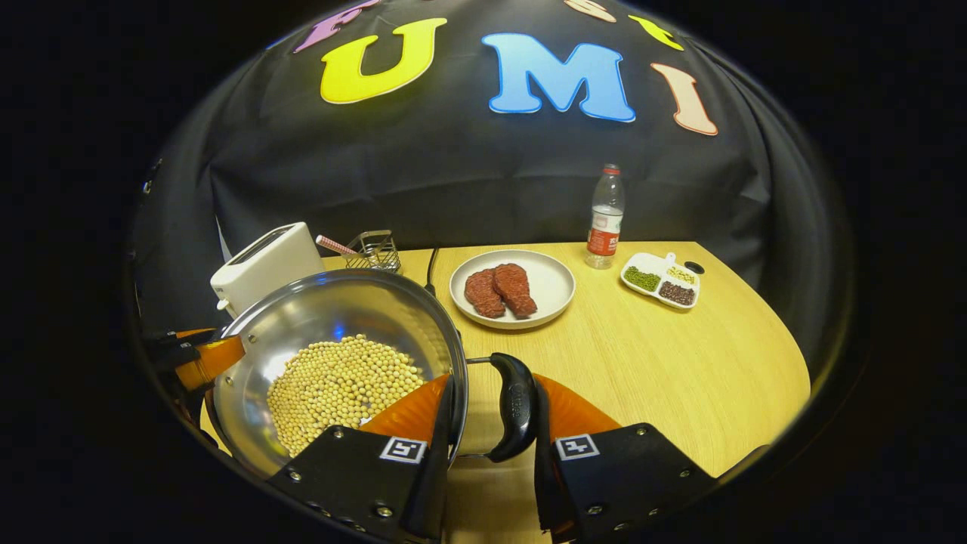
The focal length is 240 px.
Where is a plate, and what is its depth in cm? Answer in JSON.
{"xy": [548, 274], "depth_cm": 42.7}
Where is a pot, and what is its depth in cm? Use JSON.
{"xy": [341, 303], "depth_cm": 23.1}
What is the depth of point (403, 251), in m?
0.559
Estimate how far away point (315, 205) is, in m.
0.478
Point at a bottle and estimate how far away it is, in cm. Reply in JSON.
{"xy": [609, 191], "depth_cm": 36.8}
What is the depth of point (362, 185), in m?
0.476
